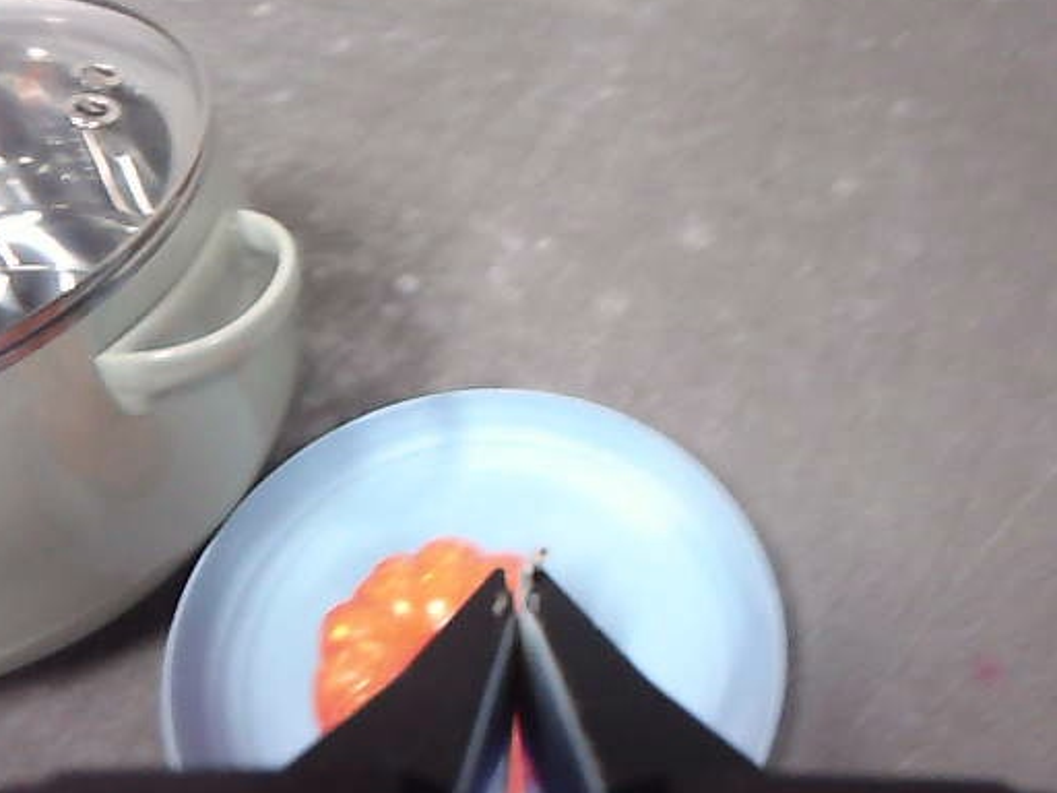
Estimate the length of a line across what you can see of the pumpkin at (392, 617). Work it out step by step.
Actual size ~ 6.0 cm
Edges: (316, 677), (480, 549)
Size in pixels = sqrt((480 - 316)**2 + (677 - 549)**2) = 208 px
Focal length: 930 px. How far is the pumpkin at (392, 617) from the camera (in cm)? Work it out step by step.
Depth = focal length * actual size / size in pixels = 930 * 6.0 / 208 = 26.8 cm
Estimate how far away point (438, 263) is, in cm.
46.2
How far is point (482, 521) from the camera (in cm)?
35.8
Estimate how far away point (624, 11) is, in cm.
61.9
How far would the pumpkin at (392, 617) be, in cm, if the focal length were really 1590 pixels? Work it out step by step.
Depth = focal length * actual size / size in pixels = 1590 * 6.0 / 208 = 45.9 cm
